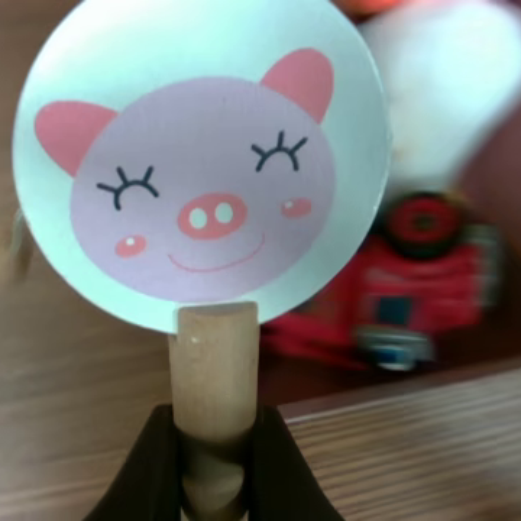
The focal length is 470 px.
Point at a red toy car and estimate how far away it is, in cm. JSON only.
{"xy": [413, 290], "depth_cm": 19.6}
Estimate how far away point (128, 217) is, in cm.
6.7
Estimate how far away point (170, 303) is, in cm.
7.5
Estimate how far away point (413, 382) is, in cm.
20.1
